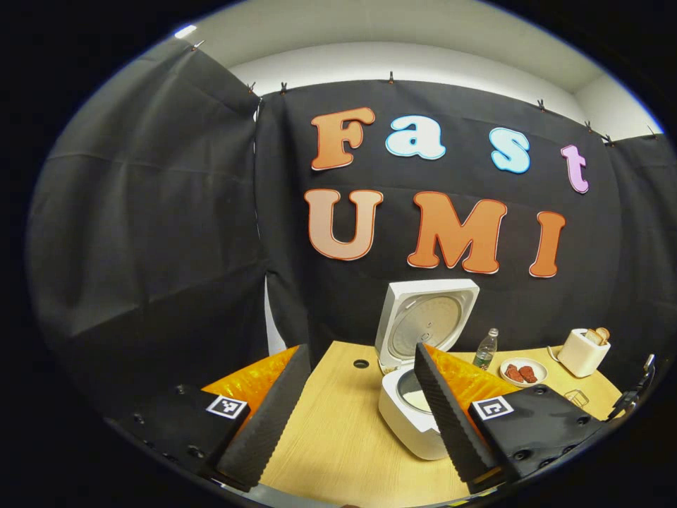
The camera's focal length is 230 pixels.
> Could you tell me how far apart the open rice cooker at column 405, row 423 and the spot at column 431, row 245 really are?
They're about 0.650 m apart.
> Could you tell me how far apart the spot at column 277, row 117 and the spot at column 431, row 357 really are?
They're about 1.180 m apart.
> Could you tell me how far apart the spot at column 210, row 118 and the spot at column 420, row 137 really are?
They're about 0.809 m apart.
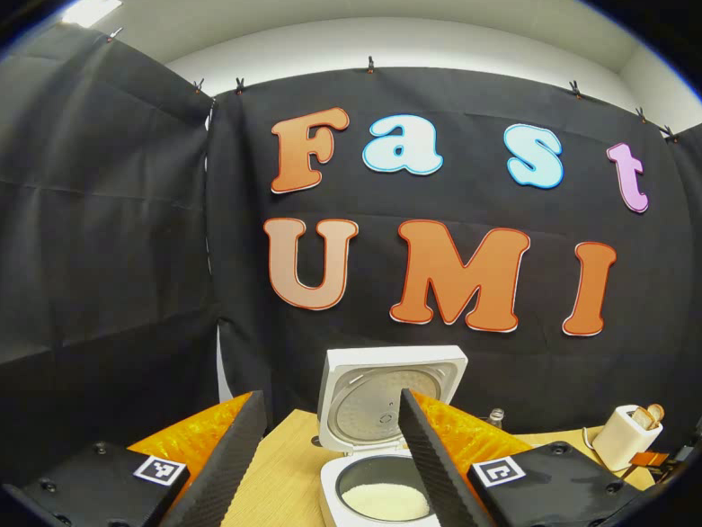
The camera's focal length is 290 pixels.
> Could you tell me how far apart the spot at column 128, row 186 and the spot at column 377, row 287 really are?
They're about 0.783 m apart.
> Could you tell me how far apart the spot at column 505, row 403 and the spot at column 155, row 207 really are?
They're about 1.249 m apart.
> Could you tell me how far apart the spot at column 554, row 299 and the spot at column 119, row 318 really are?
They're about 1.161 m apart.
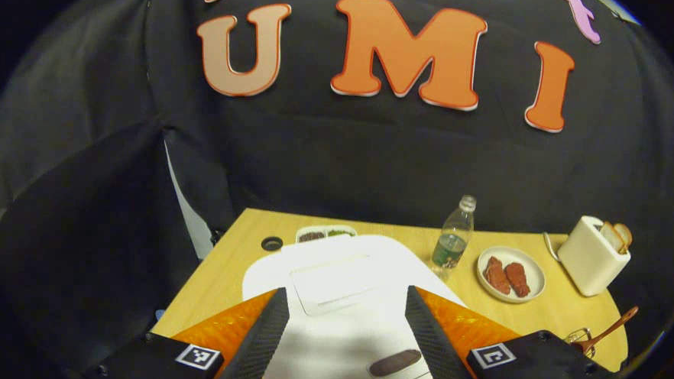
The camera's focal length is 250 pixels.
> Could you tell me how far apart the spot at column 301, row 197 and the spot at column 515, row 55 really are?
They're about 0.774 m apart.
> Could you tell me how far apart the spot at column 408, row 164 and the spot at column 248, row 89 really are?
They're about 0.492 m apart.
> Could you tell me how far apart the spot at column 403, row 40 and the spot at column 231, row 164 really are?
They're about 0.673 m apart.
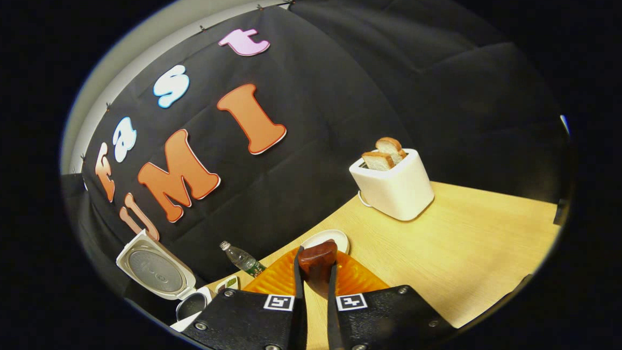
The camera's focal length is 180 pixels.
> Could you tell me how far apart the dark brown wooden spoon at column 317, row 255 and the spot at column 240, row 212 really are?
They're about 0.610 m apart.
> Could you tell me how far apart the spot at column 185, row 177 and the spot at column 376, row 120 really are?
They're about 0.859 m apart.
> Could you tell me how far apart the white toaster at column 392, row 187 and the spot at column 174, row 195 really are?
They're about 0.773 m apart.
